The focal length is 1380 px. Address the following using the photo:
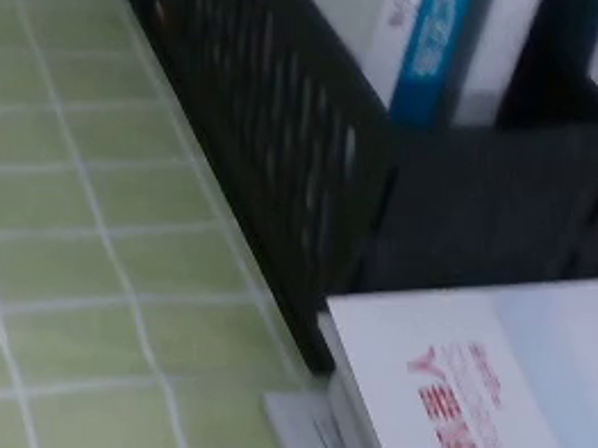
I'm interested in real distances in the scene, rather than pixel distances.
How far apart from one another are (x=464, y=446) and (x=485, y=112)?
0.12 metres

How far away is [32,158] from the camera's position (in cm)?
55.8

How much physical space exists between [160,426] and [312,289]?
7.7 cm

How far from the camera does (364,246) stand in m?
0.46

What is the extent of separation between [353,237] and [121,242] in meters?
0.11

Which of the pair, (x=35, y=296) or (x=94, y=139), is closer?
(x=35, y=296)

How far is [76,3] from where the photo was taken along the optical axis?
0.66 meters

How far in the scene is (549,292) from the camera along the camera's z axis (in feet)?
1.61

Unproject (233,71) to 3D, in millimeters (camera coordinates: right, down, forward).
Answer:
(-27, -62, 564)

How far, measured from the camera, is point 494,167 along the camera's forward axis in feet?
1.49

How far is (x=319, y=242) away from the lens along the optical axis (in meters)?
0.49

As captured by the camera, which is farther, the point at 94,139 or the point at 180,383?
the point at 94,139

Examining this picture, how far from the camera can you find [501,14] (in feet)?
1.53

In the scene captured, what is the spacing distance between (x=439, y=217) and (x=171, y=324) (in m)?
0.11

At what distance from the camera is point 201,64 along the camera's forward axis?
1.955ft

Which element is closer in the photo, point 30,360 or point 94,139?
point 30,360

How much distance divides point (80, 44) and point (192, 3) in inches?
2.53

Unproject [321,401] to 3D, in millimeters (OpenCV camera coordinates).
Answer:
(8, 61, 477)

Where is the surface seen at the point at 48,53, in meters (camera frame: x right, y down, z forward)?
(-0.114, -0.078, 0.624)

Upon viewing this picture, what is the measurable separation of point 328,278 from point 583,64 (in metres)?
0.12

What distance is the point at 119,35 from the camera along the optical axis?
0.65 meters
